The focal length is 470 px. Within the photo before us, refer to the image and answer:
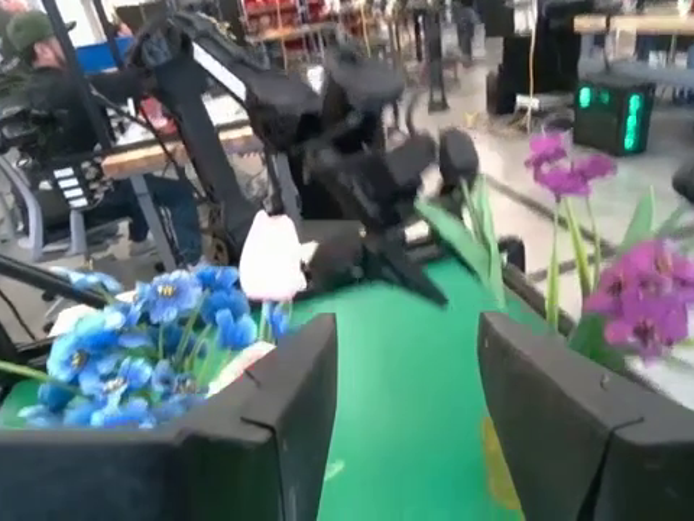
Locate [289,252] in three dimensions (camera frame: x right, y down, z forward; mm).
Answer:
(-30, -4, 246)

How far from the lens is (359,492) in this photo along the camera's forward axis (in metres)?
0.442

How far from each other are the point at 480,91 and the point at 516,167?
217.6cm

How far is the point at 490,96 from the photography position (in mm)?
4279

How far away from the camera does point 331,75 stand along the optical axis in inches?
16.43

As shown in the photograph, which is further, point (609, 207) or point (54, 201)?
point (609, 207)

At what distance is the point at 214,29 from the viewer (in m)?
0.546

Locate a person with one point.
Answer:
(33,73)

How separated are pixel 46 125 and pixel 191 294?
1.985 meters

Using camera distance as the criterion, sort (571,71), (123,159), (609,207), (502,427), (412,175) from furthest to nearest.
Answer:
(571,71) > (609,207) > (123,159) > (412,175) > (502,427)

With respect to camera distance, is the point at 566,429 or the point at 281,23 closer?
the point at 566,429

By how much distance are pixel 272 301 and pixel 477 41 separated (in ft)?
17.470

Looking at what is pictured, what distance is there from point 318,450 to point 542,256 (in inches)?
94.35

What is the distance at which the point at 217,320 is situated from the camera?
26.4 cm

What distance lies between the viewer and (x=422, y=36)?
4.790m

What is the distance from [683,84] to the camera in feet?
9.284

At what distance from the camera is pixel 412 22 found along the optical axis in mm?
4775

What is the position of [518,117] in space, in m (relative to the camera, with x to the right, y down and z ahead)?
(1.501, -1.246, 4.047)
